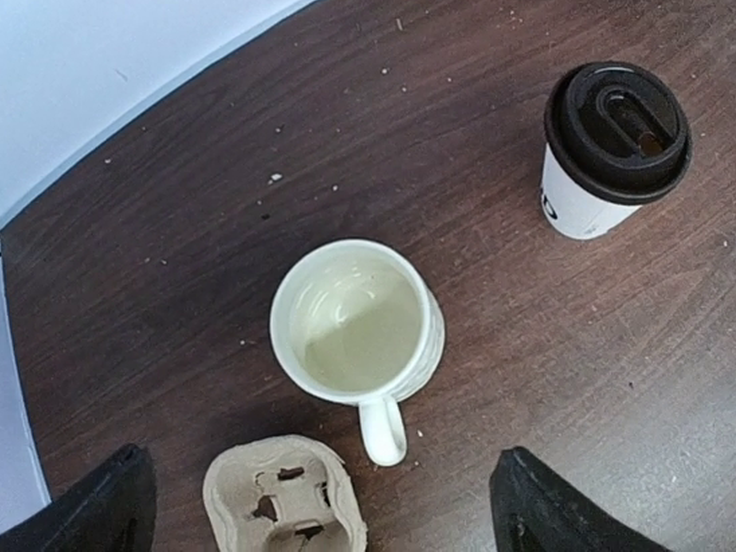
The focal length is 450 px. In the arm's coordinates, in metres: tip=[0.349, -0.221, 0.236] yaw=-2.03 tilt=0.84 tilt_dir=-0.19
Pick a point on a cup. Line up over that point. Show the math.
Cup: pixel (356, 324)
Going straight down, the gripper lands at: (415, 430)
Offset right in the image ≈ -0.039 m
Offset up in the image ≈ 0.077 m
Image right, in the arm's axes = (cos(yaw), sin(yaw)) = (cos(-2.03), sin(-2.03)) = (-0.443, -0.896)
Image up, in the arm's axes = (-sin(yaw), cos(yaw)) = (0.896, -0.443)
Move = offset right · image right + offset up · image up = -0.039 · (-0.443, -0.896) + 0.077 · (0.896, -0.443) = (0.086, 0.001) m
Target = tip + move = (0.349, -0.221) + (0.086, 0.001) = (0.435, -0.220) m
Distance to move = √(0.086² + 0.001²) = 0.086 m
Lined up before moving (within 0.02 m)? 0.086 ≥ 0.02, so no
